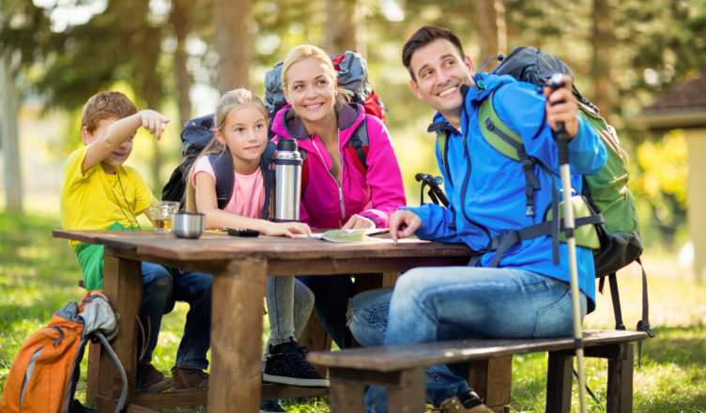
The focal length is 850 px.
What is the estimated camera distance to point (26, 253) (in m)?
14.2

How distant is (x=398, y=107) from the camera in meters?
32.5

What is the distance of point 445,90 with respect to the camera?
3.87 metres

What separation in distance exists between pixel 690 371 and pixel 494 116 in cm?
313

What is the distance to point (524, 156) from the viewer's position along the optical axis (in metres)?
3.54

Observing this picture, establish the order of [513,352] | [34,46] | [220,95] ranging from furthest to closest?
[34,46] > [220,95] > [513,352]

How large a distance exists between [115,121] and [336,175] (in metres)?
1.22

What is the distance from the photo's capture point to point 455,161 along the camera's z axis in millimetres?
3887

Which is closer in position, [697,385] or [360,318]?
[360,318]

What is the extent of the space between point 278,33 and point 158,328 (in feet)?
49.3

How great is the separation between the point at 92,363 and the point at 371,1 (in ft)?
23.0

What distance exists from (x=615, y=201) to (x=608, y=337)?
0.60m

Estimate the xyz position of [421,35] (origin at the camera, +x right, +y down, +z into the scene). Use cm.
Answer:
(32, -80, 394)

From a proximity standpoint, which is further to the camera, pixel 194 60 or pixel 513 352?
pixel 194 60

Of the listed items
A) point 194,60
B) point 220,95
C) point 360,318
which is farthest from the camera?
point 194,60

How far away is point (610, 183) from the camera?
375 cm

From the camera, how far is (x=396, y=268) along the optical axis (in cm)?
376

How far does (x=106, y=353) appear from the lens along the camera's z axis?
4043mm

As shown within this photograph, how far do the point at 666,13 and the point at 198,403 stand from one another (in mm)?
15639

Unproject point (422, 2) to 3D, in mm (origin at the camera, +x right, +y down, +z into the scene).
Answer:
(1389, -4109, 17016)

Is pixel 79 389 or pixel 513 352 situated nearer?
pixel 513 352

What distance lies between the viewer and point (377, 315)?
3.84 metres

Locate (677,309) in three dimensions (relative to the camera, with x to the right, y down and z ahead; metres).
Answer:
(3.52, 1.11, 9.16)
